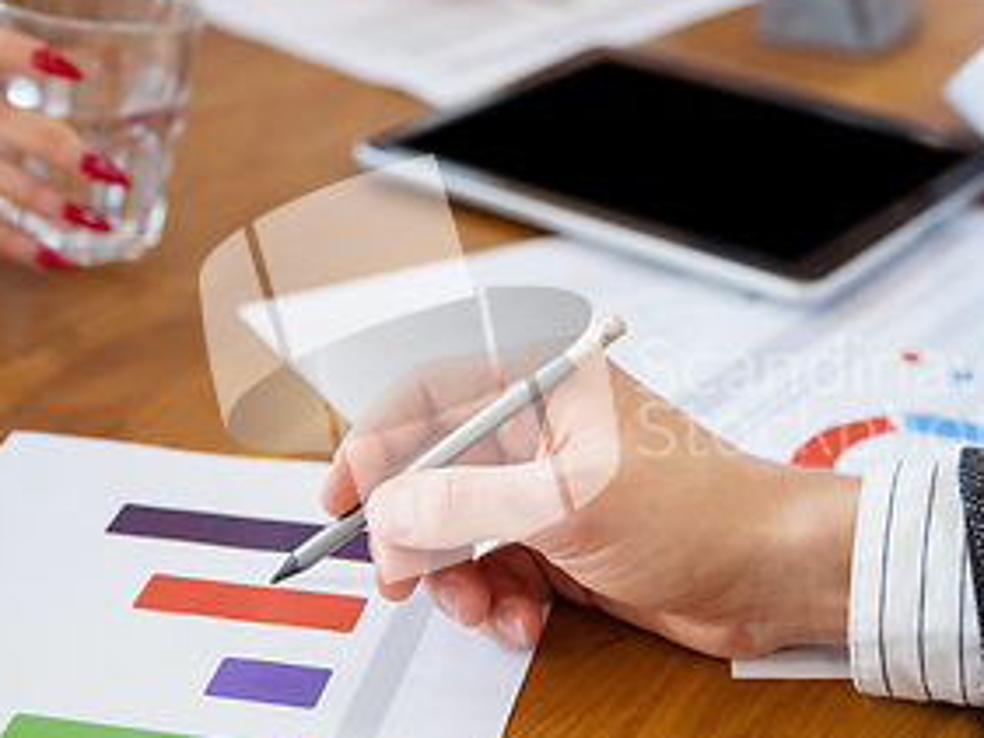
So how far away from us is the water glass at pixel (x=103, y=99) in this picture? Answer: 76.8 cm
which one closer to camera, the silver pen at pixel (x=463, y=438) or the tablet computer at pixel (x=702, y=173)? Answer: The silver pen
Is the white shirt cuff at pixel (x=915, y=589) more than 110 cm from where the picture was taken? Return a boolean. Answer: False
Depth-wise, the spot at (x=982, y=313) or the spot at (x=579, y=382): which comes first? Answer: The spot at (x=579, y=382)
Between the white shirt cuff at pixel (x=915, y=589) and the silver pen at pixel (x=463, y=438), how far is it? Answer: 13.0 cm
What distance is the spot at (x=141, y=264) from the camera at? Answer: 79.3 cm
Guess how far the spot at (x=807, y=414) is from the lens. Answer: 70.3 cm
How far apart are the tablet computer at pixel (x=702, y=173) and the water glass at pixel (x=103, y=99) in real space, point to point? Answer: 21.9 cm
